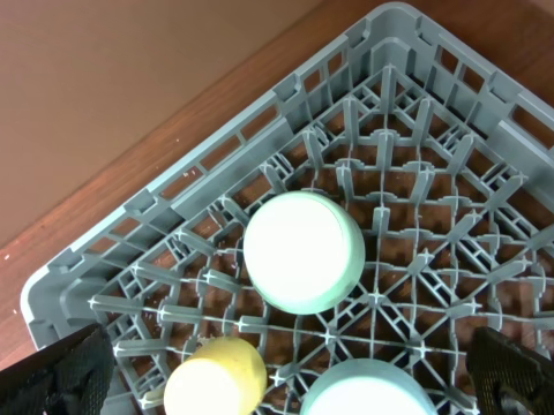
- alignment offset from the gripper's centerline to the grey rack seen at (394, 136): 11 cm right, 3 cm down
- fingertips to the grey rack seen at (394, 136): 35 cm
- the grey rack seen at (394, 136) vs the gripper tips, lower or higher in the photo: higher
